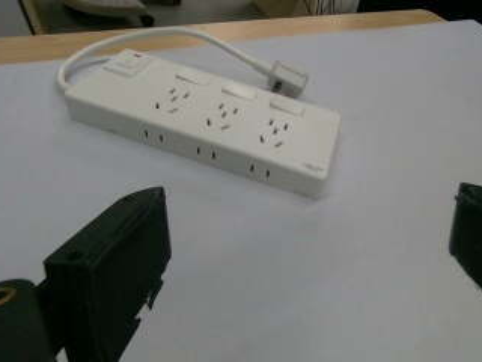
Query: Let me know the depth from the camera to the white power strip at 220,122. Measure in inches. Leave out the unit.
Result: 10.2
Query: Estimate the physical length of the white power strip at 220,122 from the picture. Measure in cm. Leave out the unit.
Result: 21.2
